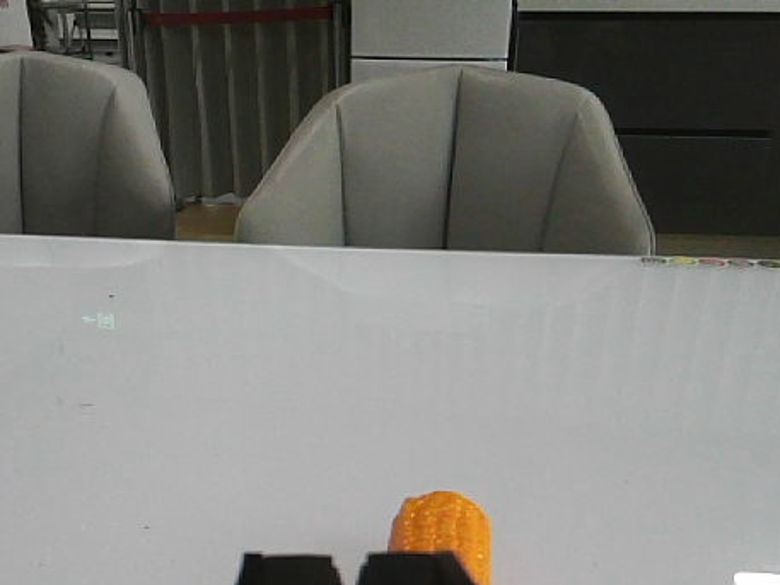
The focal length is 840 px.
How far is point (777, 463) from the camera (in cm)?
50.3
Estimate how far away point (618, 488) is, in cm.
47.7
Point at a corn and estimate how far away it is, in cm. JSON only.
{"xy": [444, 531], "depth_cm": 36.7}
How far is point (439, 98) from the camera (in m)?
1.05
